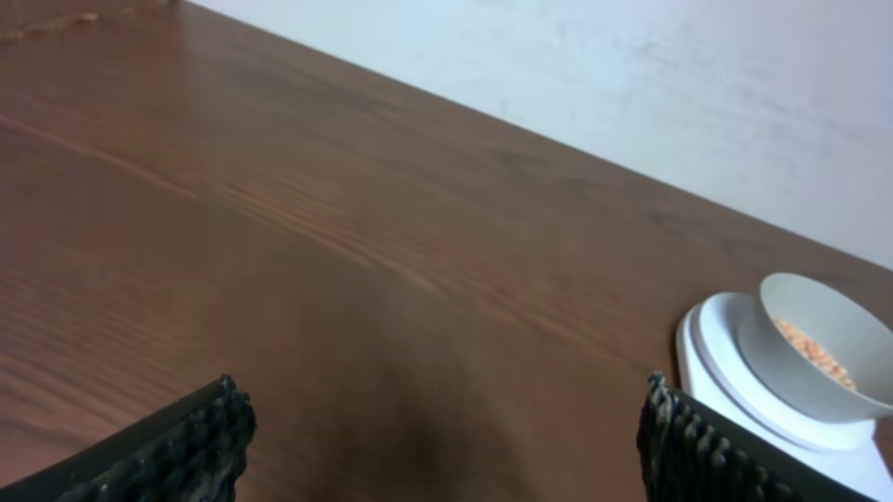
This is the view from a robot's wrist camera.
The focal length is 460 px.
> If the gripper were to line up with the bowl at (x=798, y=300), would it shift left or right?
right
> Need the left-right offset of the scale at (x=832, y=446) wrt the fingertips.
276 mm right
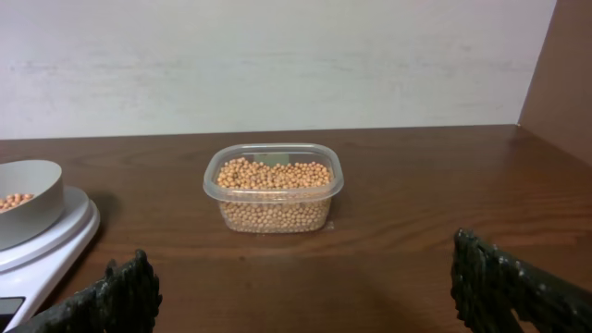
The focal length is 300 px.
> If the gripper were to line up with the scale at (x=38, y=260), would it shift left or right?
left
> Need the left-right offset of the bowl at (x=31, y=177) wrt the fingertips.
321 mm left
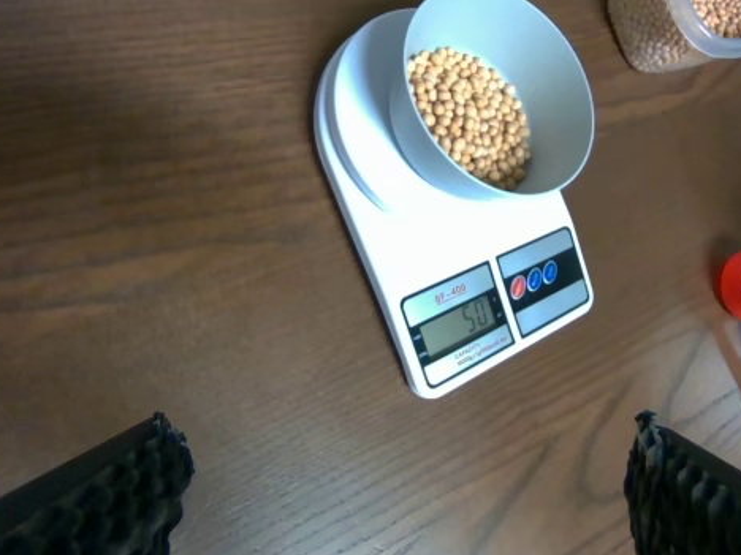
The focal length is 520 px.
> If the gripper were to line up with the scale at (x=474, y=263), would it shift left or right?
right
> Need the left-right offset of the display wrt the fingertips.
35 mm right
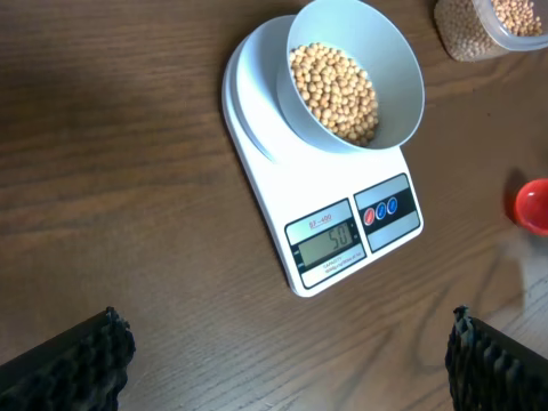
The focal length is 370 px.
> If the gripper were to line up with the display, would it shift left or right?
right
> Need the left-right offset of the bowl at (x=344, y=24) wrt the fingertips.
41 mm right
